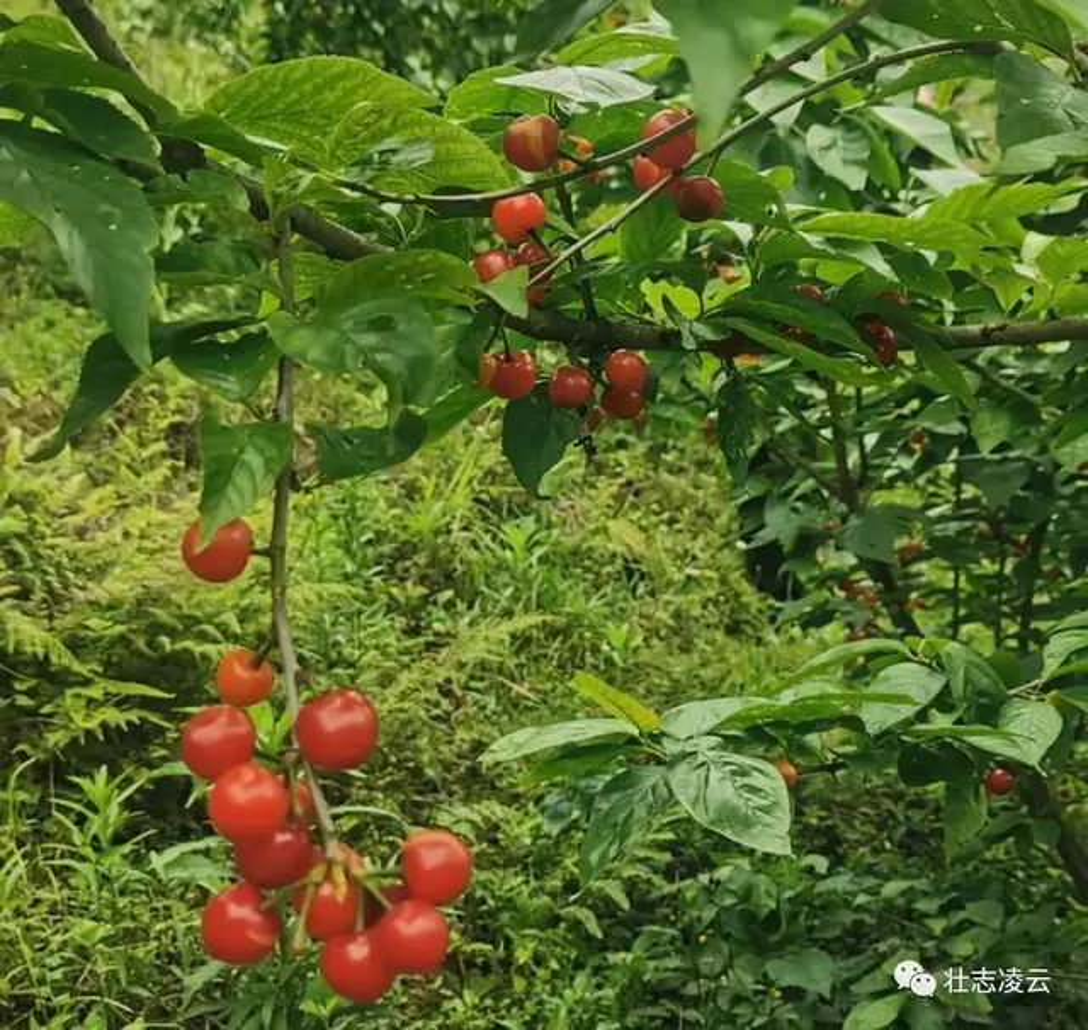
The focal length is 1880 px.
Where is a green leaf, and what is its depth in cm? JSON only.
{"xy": [308, 99], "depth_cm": 47.7}
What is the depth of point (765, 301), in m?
0.608
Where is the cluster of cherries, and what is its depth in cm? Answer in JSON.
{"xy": [284, 825], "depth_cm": 37.5}
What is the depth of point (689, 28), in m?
0.310
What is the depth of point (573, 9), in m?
0.406
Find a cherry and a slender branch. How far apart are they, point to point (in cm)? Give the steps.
Cherry: at (238, 927), depth: about 38.5 cm
Slender branch: at (281, 546), depth: about 38.8 cm
Offset across the image: about 7.8 cm
Depth offset = 38.8 - 38.5 = 0.3 cm
Distance = sqrt(offset across the image^2 + depth offset^2) = sqrt(7.8^2 + 0.3^2) = 7.8 cm
